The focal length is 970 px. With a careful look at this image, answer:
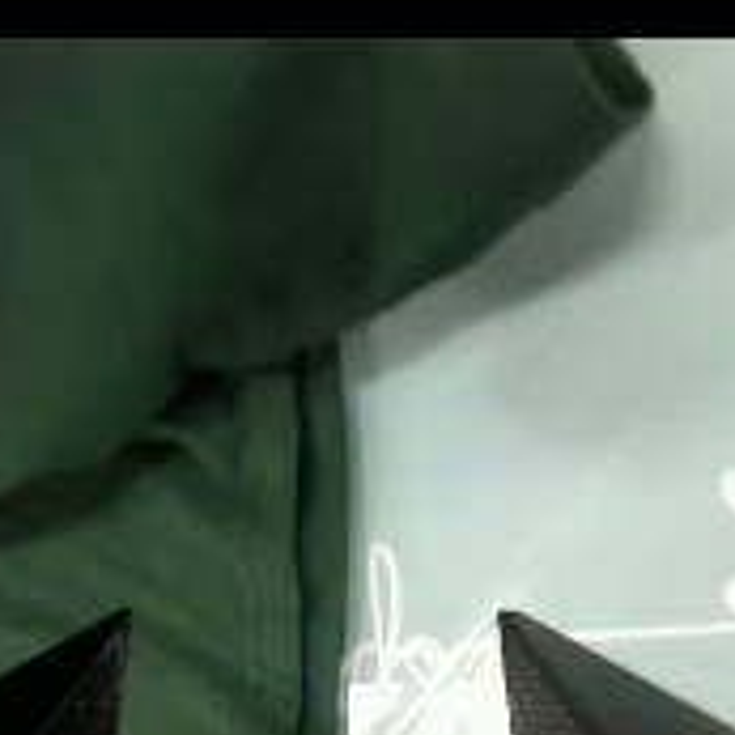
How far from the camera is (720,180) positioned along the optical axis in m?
0.164

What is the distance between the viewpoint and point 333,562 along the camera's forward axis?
0.237 metres

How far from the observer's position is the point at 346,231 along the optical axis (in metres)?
0.204

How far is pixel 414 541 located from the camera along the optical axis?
0.223 m

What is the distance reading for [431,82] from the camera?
7.17 inches

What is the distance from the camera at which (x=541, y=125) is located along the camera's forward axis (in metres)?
0.173

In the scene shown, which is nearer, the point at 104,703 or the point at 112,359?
the point at 104,703

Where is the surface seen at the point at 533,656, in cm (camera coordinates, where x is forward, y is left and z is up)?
(17.3, -3.0, -5.2)

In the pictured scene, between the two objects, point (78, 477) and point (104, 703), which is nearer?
point (104, 703)

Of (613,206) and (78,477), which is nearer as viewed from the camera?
(613,206)

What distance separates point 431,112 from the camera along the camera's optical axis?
0.604 feet

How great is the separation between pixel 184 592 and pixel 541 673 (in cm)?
13.0

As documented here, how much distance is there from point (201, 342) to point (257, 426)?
0.96 inches

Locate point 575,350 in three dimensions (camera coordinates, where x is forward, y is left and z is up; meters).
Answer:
(0.186, -0.039, 0.003)

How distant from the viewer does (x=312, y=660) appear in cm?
25.2

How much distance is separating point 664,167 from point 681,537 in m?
0.070

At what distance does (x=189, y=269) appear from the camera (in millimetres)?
223

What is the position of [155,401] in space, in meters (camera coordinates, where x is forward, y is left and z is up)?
(0.249, 0.055, -0.009)

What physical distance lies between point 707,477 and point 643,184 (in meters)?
0.055

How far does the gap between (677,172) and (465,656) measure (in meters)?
0.121
